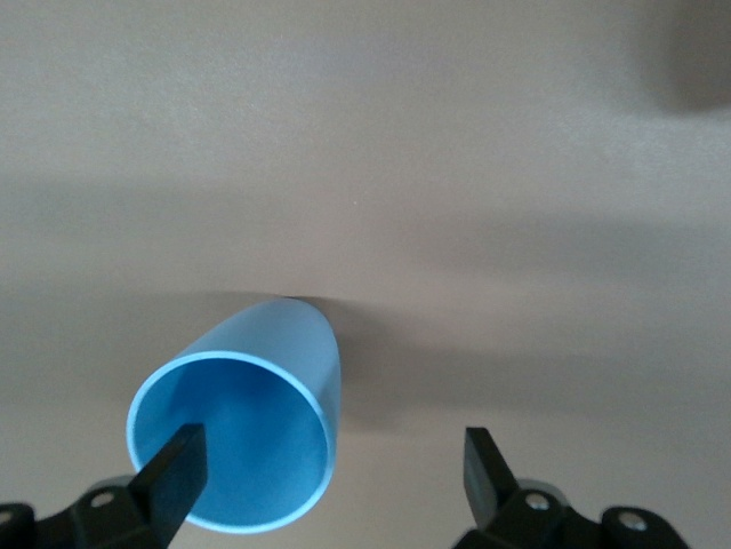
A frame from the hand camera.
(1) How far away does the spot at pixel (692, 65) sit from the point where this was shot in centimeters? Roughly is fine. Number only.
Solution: 22
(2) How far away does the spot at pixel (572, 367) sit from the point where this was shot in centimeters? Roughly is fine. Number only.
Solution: 26
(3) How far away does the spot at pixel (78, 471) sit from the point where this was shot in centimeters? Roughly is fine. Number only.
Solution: 30
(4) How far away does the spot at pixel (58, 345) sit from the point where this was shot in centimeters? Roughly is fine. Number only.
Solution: 27
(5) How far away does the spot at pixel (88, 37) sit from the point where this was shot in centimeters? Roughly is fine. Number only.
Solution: 23
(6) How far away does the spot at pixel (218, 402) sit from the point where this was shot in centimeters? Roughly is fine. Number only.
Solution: 23
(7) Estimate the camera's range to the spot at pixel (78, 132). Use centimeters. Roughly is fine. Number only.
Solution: 24
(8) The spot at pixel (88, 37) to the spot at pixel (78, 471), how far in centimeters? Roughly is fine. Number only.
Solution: 27
